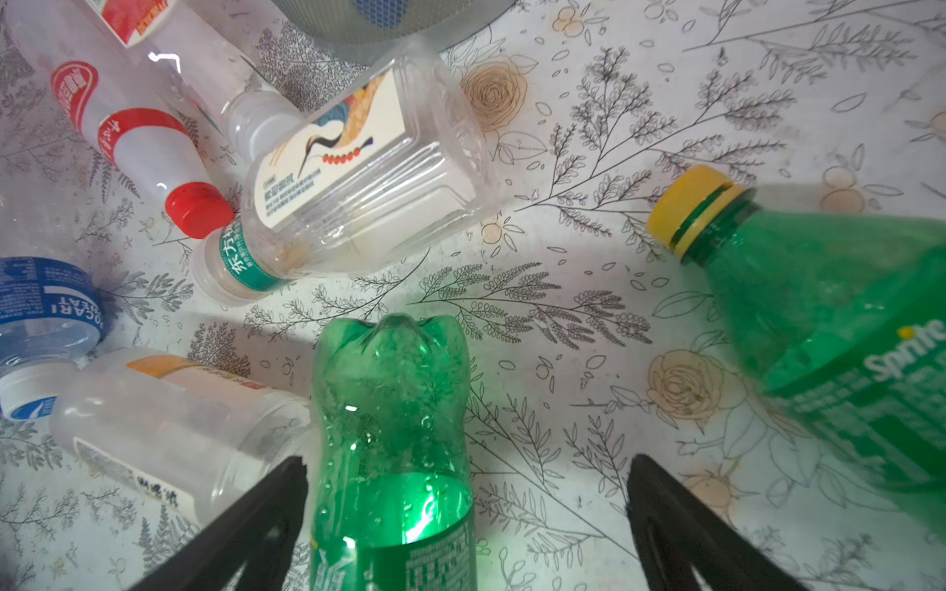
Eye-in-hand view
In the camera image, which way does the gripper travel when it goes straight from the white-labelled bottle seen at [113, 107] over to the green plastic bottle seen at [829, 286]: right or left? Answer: Right
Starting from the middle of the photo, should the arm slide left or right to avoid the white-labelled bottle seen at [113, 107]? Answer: Right
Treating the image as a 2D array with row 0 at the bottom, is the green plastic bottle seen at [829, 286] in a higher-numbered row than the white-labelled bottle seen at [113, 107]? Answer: No
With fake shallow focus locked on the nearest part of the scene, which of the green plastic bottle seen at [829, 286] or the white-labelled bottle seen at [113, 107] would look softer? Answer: The white-labelled bottle
